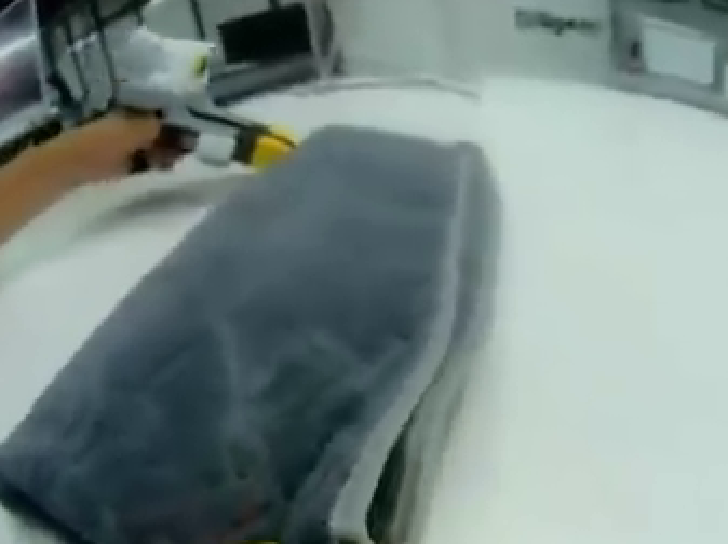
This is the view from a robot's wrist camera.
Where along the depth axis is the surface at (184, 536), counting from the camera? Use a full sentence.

The surface at (184, 536) is at a depth of 4.2 inches.

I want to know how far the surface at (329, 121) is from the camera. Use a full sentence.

From the lens, the surface at (329, 121) is about 26.5 inches away.

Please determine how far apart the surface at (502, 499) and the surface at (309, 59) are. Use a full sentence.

distance from the surface at (502, 499) to the surface at (309, 59) is roughly 127.9 inches

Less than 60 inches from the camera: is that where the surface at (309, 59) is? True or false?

false

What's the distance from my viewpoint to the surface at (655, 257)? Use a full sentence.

The surface at (655, 257) sits 10.0 inches from the camera.

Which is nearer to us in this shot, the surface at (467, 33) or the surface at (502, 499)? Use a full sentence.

From the camera's viewpoint, the closer of the surface at (467, 33) and the surface at (502, 499) is the surface at (502, 499).

